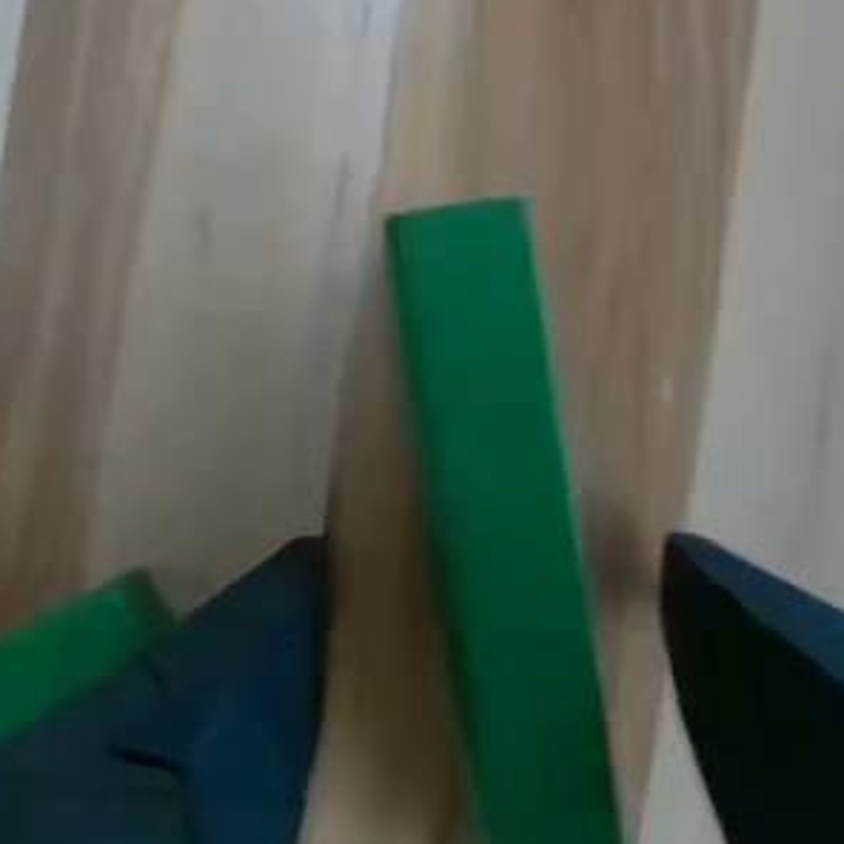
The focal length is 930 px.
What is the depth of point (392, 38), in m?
0.111
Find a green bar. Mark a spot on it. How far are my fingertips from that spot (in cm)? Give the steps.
Where the fingertips would meet: pixel (507, 576), depth ≈ 10.9 cm
Green bar: pixel (483, 471), depth ≈ 9.5 cm
Forward = object depth - fingertip depth = 9.5 - 10.9 = -1.4 cm
Right of the fingertips ≈ -0.4 cm
Down from the fingertips ≈ -1.3 cm
Straight-line distance = √(forward² + right² + down²) = √((-1.4)² + (-0.4)² + (-1.3)²) = 2.0 cm
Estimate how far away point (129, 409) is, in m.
0.109
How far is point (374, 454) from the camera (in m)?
0.111
